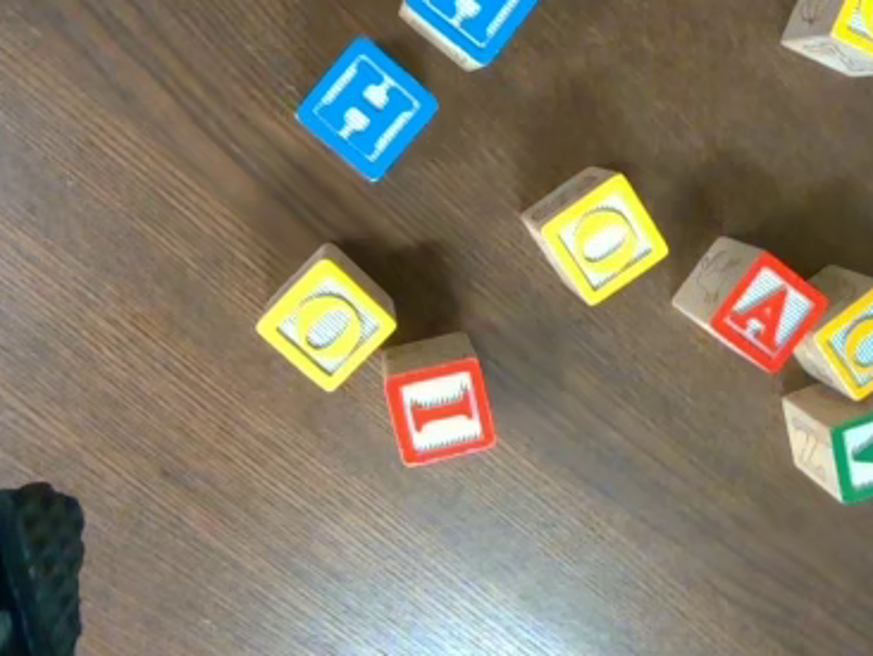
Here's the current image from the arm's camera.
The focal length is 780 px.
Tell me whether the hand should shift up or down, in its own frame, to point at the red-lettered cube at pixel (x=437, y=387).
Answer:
down
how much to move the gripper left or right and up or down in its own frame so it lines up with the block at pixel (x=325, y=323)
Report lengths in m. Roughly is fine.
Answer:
left 0.04 metres and down 0.05 metres
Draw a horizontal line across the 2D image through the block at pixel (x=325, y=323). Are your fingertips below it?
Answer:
yes
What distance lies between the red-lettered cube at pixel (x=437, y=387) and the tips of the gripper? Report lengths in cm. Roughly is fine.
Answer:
14 centimetres
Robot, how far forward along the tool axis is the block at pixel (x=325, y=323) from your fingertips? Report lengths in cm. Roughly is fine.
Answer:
13 centimetres
